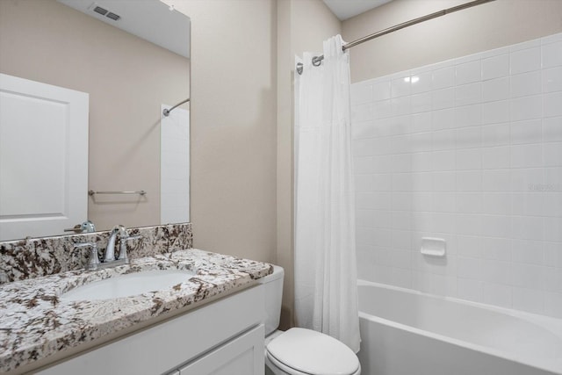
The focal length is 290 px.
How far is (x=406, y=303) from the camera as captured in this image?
2.11 meters

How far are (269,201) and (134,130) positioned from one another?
0.92m

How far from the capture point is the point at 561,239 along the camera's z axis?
1.66 meters

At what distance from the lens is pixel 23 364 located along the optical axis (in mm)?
494

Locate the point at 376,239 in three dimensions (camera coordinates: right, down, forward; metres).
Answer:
(0.77, 0.42, 2.32)

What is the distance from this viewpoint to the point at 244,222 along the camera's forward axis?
5.56 feet

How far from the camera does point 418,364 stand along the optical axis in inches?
58.0

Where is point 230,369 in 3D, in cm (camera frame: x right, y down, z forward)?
(-16, 57, 89)

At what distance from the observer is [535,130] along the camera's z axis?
174 cm

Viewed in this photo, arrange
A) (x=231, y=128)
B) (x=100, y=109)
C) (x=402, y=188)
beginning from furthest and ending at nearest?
(x=402, y=188) → (x=231, y=128) → (x=100, y=109)

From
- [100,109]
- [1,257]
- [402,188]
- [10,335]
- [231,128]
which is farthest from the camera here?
[402,188]

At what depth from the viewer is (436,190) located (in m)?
2.06

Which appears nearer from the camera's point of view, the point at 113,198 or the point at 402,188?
the point at 113,198

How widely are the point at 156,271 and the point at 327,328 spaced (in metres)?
1.02

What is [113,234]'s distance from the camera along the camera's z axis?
107 centimetres

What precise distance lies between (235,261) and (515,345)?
174cm

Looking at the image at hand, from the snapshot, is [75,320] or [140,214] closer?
[75,320]

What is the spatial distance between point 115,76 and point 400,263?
216 centimetres

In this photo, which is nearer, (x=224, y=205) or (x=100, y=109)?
(x=100, y=109)

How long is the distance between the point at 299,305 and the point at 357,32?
7.47 feet

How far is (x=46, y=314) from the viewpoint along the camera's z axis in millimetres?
627

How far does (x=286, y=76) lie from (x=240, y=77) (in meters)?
0.35

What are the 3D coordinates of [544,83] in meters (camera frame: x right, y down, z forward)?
(1.59, -0.62, 1.72)
